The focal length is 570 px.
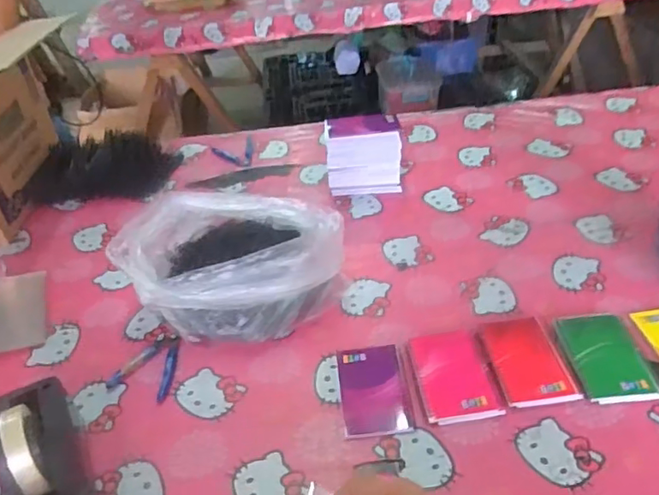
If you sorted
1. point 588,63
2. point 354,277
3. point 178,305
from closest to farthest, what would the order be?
point 178,305 < point 354,277 < point 588,63

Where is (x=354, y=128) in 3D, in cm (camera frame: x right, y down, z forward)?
(4.8, -22.4, 108.5)

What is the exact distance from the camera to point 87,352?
2.726ft

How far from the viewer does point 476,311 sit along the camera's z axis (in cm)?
83.0

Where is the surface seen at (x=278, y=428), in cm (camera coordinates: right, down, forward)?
(-6.2, 22.0, 69.8)

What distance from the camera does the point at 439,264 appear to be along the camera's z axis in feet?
3.01

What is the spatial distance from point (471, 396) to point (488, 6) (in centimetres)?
191.1

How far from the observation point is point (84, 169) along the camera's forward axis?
1.16 metres

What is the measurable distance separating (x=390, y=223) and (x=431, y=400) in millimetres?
383

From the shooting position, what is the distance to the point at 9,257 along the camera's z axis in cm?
104.3

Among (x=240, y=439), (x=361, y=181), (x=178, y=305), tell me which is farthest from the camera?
(x=361, y=181)

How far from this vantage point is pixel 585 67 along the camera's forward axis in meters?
2.61

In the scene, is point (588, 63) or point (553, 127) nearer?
point (553, 127)

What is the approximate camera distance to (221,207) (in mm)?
939

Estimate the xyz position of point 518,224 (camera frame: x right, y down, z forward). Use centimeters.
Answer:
(32.4, -3.9, 98.5)

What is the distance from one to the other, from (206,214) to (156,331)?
20.4cm

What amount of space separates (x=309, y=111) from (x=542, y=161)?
1850 millimetres

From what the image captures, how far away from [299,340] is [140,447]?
0.812 feet

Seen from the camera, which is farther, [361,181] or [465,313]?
[361,181]

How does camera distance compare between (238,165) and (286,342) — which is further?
(238,165)

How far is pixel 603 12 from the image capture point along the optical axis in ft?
7.80

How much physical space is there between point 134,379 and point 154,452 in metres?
0.12

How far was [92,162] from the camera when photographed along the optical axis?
45.75 inches
